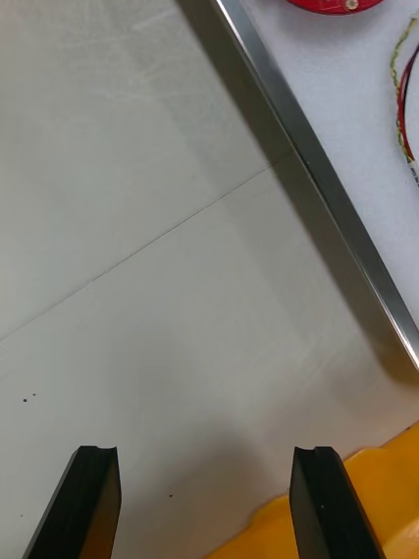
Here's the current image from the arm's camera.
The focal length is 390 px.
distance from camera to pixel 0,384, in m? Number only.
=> 0.213
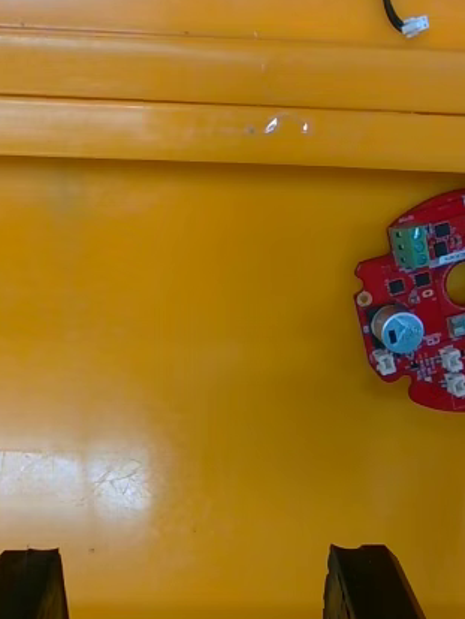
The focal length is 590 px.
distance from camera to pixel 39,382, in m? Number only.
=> 0.248
